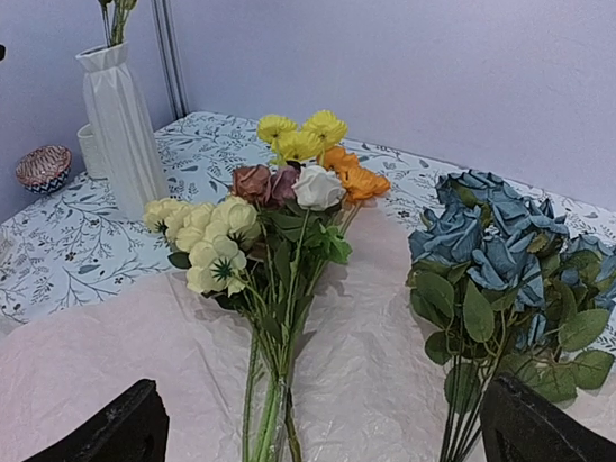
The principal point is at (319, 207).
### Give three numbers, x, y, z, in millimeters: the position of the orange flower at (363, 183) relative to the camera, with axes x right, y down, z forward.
(58, -30, 487)

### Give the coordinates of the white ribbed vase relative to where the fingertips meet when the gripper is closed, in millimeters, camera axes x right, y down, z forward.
(-243, -165, 316)

